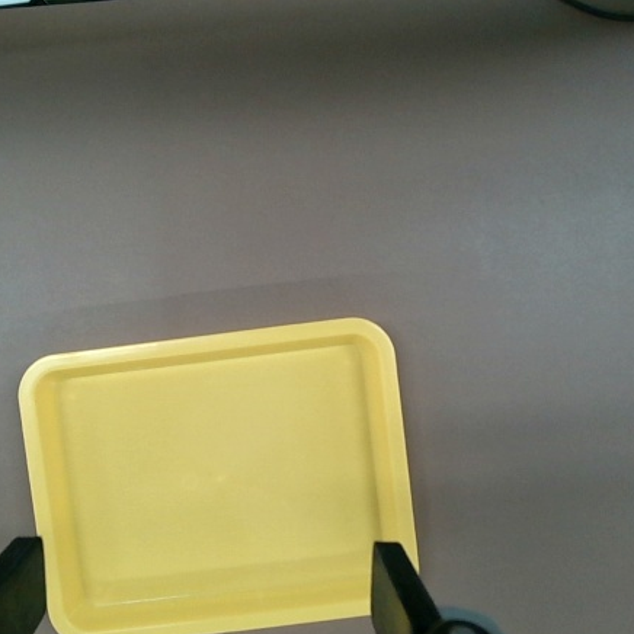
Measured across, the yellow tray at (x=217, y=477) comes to 33 cm.
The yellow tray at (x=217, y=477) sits 52 cm from the camera.
